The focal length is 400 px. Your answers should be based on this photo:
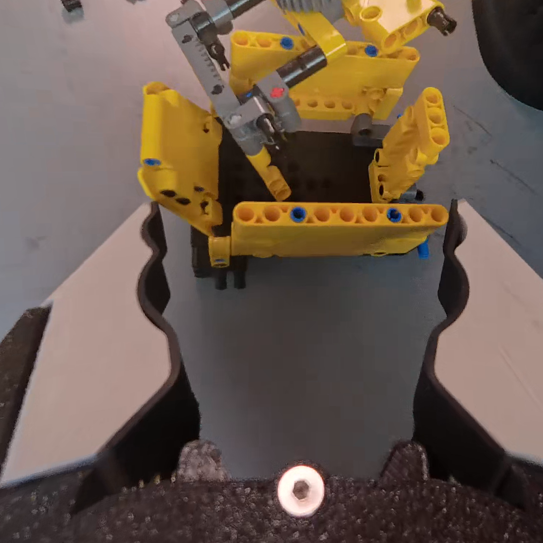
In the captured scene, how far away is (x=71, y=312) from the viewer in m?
0.091

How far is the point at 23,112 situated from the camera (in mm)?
197

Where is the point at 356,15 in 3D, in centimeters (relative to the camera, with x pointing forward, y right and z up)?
(12.1, 2.8, 8.5)

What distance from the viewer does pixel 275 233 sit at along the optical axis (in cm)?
12.9

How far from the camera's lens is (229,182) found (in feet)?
0.530

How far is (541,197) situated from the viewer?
0.219 meters

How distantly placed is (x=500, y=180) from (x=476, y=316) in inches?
6.98

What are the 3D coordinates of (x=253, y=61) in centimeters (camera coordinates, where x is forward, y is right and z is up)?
(14.4, -0.6, 8.0)

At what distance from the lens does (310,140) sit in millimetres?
171

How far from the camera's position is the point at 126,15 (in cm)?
21.5

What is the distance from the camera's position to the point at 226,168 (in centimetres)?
16.3

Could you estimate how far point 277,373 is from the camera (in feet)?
0.602

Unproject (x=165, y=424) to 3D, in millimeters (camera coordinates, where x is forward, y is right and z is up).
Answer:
(73, -17, -25)

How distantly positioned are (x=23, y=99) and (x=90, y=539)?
209mm
